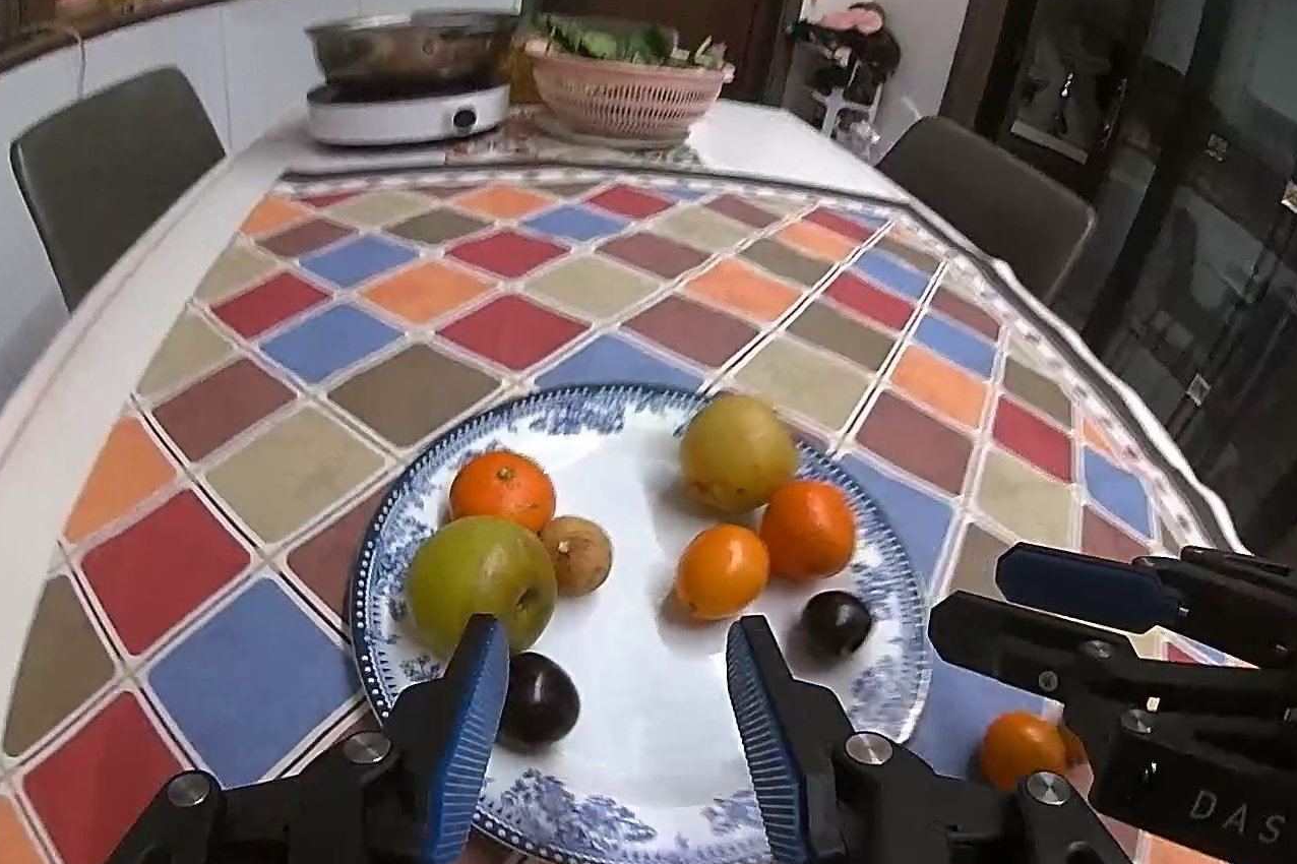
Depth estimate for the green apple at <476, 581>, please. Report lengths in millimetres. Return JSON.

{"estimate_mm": 177}

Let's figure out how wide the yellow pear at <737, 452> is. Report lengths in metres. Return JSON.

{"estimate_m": 0.047}

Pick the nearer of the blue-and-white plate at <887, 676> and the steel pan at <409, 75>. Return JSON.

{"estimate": "blue-and-white plate"}

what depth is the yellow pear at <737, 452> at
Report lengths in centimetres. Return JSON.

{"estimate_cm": 23.6}

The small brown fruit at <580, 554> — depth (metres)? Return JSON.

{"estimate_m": 0.212}

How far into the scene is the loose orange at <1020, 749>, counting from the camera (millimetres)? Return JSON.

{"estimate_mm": 170}

